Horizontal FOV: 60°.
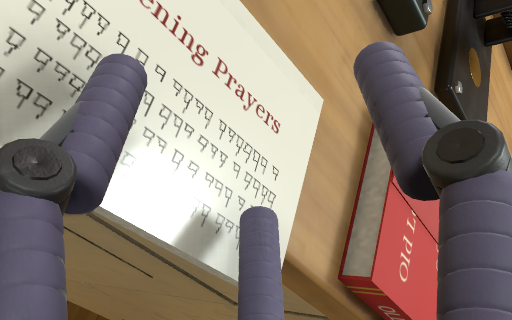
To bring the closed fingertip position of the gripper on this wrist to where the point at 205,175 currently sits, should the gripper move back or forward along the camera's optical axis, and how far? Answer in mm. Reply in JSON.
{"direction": "forward", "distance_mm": 34}

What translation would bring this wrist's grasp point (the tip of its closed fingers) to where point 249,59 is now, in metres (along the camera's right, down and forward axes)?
(-0.002, -0.039, 0.060)

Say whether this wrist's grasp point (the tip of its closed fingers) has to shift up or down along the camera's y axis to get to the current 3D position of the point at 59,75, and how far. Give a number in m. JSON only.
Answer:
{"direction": "up", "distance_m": 0.020}

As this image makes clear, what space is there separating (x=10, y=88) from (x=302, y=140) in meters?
0.13

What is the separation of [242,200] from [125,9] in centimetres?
8.2

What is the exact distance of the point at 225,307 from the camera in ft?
1.49

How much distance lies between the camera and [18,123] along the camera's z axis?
116 millimetres

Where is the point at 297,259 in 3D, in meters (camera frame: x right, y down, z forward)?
(0.020, 0.048, 0.216)

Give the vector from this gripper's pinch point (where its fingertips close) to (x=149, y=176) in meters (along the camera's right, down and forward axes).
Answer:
(-0.034, 0.009, 0.015)

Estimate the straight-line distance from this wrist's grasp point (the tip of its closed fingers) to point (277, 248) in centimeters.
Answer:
3.9

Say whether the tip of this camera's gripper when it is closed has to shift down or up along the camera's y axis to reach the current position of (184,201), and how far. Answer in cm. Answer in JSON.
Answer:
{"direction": "down", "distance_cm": 1.8}

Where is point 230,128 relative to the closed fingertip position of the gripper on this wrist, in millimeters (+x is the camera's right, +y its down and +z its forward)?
(-9, -8, 47)

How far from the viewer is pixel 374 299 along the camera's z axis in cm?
25.2

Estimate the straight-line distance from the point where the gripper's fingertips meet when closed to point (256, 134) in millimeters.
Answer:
59

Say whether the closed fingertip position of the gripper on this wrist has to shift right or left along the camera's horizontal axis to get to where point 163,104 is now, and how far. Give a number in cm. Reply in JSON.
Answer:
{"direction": "left", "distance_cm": 3.1}

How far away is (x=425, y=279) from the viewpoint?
283 millimetres

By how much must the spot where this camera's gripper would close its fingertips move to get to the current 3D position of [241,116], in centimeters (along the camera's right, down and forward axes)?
(-0.5, -1.4, 5.2)

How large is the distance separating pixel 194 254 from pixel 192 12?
89 millimetres

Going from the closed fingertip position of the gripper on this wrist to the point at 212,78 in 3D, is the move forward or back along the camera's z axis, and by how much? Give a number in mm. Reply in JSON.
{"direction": "forward", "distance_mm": 42}

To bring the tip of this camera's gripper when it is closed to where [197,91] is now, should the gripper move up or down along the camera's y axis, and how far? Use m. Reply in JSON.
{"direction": "up", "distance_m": 0.021}
